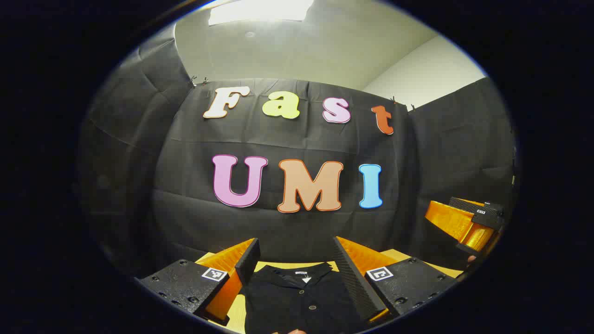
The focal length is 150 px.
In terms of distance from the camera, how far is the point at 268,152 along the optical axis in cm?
73.6

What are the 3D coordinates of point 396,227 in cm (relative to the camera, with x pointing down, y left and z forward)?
(40.9, -60.8, 68.3)

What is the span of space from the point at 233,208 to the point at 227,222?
0.302 feet

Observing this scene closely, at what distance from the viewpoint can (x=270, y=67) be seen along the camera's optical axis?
1710mm

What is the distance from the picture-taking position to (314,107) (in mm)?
838

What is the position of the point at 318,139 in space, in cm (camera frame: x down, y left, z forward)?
(-18.0, -11.5, 77.6)

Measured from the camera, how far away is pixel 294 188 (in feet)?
2.241

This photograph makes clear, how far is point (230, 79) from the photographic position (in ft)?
2.968

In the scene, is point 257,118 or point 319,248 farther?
point 257,118

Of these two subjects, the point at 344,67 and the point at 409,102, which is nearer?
the point at 409,102

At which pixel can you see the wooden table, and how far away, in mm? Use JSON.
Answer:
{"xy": [403, 254], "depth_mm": 519}

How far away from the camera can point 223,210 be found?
0.645 meters

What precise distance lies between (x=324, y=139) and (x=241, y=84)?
2.611 feet

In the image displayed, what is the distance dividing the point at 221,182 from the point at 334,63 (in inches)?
87.83

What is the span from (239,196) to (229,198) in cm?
5.4

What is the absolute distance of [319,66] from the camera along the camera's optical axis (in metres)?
1.663

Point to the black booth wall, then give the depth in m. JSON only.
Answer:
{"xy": [297, 227], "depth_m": 0.659}

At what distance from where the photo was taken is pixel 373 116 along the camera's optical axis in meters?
0.849

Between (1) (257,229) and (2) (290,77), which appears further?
(2) (290,77)

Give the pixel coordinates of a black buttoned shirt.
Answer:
(297, 299)
